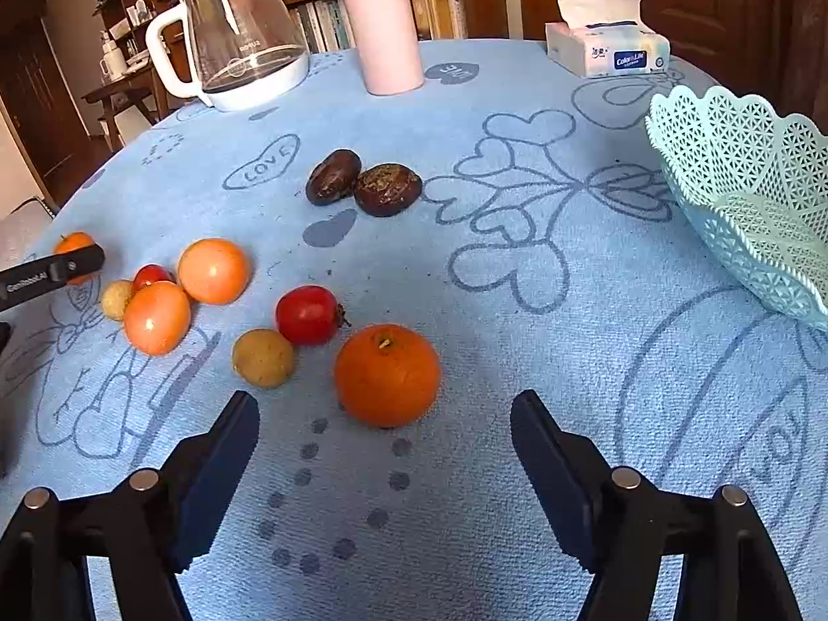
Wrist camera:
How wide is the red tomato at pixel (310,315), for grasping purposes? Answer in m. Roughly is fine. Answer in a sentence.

I'd put it at 0.03 meters.

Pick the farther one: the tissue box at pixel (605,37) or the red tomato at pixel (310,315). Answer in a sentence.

The tissue box is deeper.

